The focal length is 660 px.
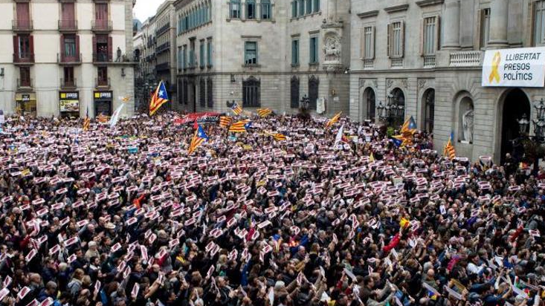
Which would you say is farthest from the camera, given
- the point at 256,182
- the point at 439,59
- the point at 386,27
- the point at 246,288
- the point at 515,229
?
the point at 386,27

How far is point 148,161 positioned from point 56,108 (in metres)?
36.4

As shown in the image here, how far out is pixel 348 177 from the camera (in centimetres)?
2518

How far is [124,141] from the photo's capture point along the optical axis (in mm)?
32225

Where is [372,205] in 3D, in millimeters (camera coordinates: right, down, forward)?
(3116, 1642, 20702)

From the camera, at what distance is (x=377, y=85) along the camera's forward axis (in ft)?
159

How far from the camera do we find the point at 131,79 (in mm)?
61858

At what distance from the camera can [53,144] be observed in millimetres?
30280

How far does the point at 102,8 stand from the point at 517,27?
39119 millimetres

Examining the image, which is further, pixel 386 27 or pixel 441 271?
pixel 386 27

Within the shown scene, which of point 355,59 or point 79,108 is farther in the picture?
point 79,108

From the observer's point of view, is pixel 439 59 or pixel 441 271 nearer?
pixel 441 271

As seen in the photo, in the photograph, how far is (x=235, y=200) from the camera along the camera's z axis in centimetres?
2092

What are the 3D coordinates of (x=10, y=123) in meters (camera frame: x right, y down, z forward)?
(-16.38, -1.84, 40.73)

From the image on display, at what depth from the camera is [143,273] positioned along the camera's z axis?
12988 millimetres

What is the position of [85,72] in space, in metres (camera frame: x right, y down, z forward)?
(-17.23, -7.45, 60.36)

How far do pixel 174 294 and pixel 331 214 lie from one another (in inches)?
288

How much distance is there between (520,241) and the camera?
16653mm

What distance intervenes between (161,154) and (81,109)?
34.9m

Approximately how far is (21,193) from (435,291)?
565 inches

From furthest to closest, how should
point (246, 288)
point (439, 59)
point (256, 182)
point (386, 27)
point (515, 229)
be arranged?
point (386, 27), point (439, 59), point (256, 182), point (515, 229), point (246, 288)

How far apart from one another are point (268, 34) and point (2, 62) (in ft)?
82.7

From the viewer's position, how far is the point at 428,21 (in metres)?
42.5
